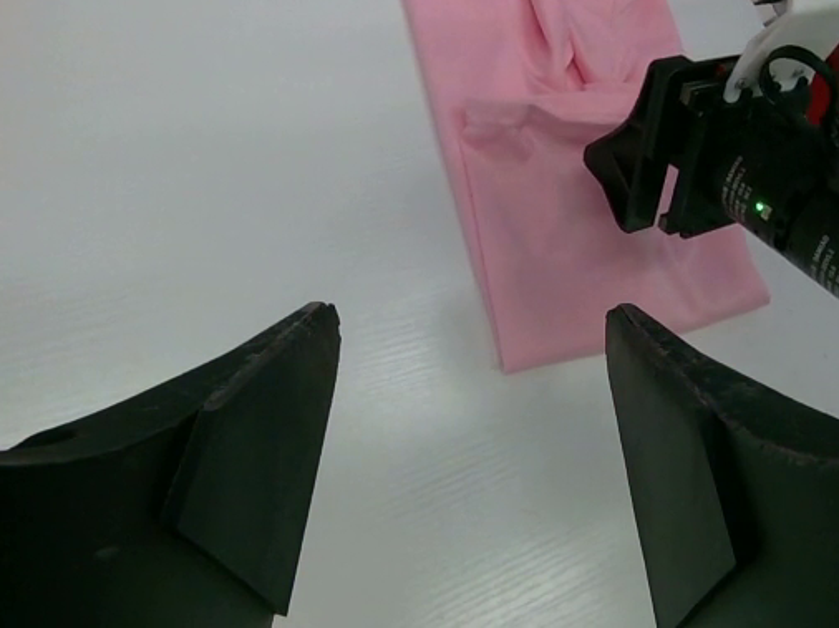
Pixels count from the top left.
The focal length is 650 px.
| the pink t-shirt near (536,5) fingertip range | 397 mm. |
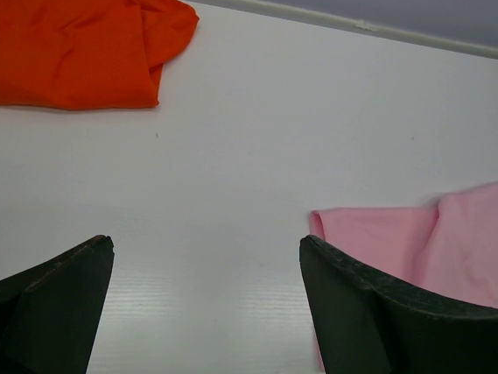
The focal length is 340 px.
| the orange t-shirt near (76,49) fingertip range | 372 mm. |
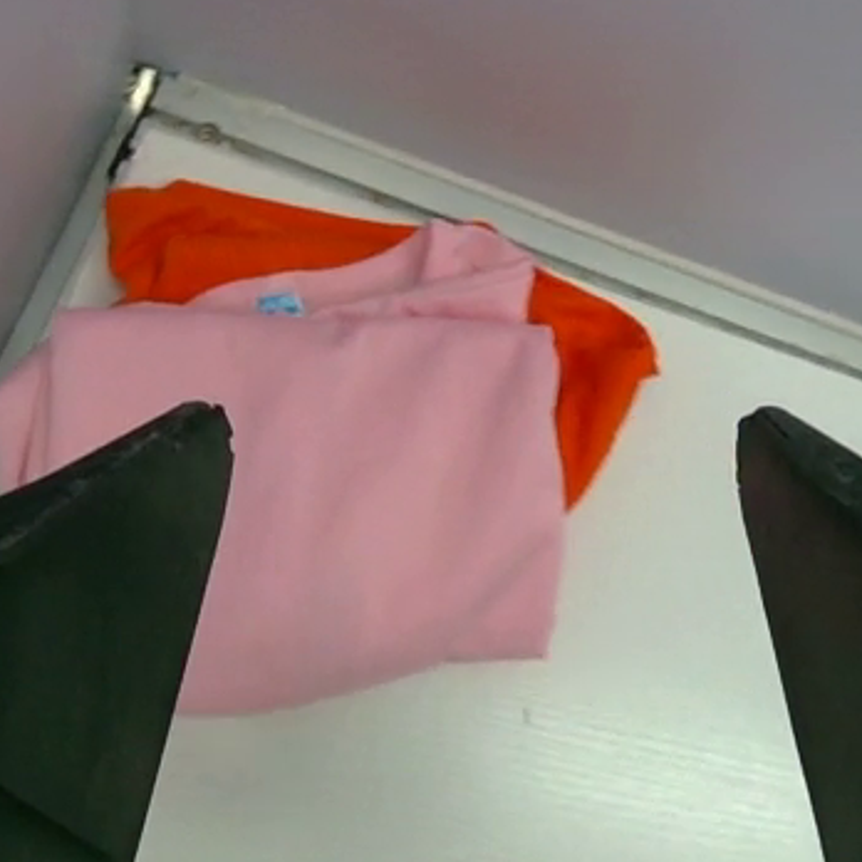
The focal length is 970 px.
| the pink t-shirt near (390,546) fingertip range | 303 mm. |
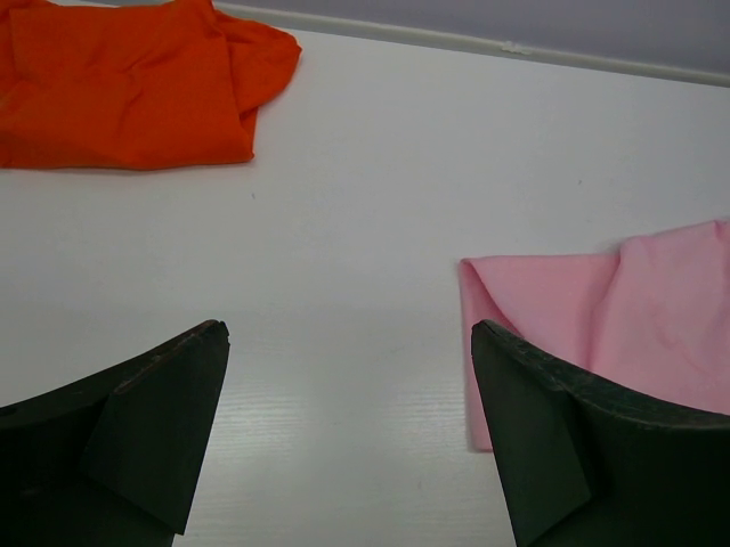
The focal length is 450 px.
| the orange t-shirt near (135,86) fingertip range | 407 mm. |
